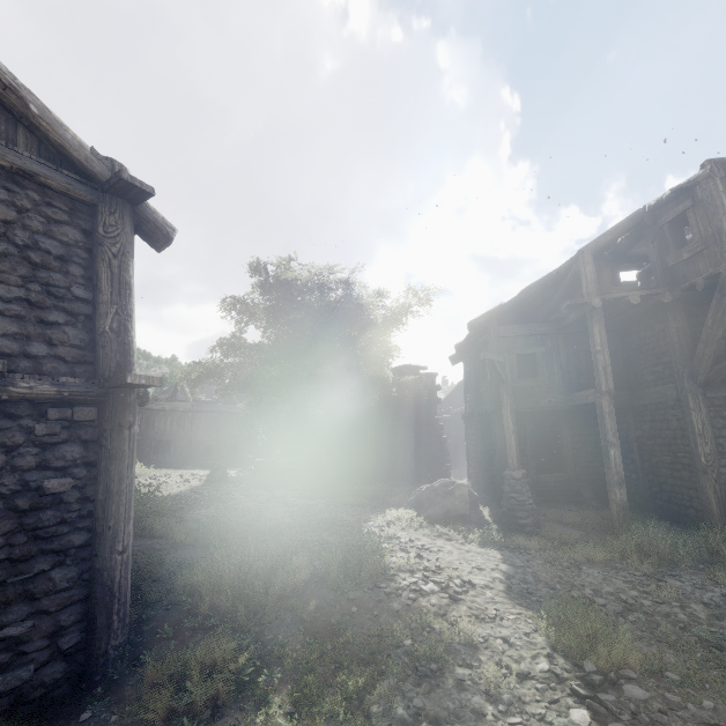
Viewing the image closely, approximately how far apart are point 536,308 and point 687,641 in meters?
12.8

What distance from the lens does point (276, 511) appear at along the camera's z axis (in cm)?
1200

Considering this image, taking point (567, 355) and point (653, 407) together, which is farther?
point (567, 355)

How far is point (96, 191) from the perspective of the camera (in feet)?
17.9

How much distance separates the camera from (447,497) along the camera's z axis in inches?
439

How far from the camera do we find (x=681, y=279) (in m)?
10.6

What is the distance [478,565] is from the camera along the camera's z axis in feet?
24.2

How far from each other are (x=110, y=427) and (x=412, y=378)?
1603cm

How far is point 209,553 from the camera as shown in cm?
761

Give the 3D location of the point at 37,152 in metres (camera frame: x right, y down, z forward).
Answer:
(-4.37, -2.83, 5.02)

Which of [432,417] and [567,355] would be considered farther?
[432,417]

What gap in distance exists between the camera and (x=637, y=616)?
5700 millimetres

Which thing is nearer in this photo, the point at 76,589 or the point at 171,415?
the point at 76,589

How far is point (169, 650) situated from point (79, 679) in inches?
37.9

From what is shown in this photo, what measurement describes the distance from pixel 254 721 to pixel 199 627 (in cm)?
184

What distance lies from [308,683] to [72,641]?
2869 millimetres

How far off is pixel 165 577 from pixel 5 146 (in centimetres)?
666

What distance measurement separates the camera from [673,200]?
10769 mm

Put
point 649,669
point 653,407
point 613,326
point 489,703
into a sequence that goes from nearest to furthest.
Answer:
point 489,703 → point 649,669 → point 653,407 → point 613,326

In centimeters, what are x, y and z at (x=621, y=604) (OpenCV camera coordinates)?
(436, 407, 618)

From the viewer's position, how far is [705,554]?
823 centimetres

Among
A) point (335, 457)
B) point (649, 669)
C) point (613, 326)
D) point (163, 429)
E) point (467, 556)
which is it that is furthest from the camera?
point (163, 429)

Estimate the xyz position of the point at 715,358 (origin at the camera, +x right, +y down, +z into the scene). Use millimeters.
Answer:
(9485, -99, 9897)
